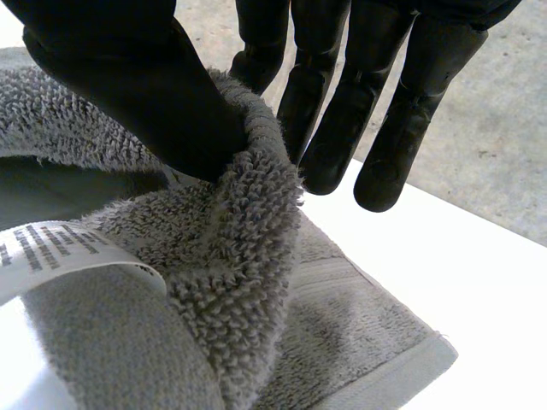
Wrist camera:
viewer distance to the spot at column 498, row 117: 576 mm.
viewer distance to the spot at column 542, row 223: 597 mm.
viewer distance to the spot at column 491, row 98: 572 mm.
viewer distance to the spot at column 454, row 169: 624 mm.
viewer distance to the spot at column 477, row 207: 628 mm.
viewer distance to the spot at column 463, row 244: 500 mm.
